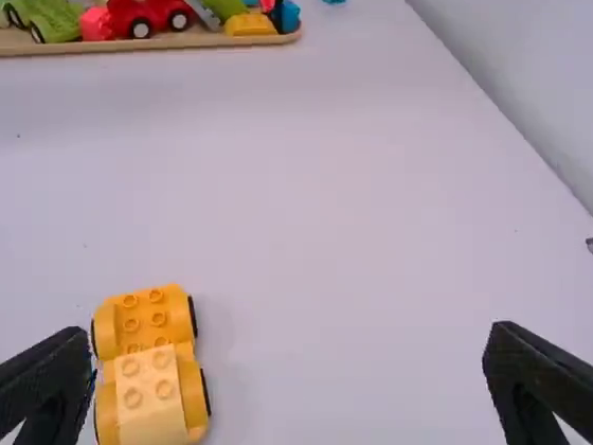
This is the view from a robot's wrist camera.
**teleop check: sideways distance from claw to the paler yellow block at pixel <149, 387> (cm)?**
left 7.3

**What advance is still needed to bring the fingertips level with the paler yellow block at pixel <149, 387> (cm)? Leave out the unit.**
8.0

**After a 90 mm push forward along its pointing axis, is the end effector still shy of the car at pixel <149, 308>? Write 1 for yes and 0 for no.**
1

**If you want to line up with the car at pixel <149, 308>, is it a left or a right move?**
left

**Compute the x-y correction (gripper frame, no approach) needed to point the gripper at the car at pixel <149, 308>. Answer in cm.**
left 8.8, down 10.6

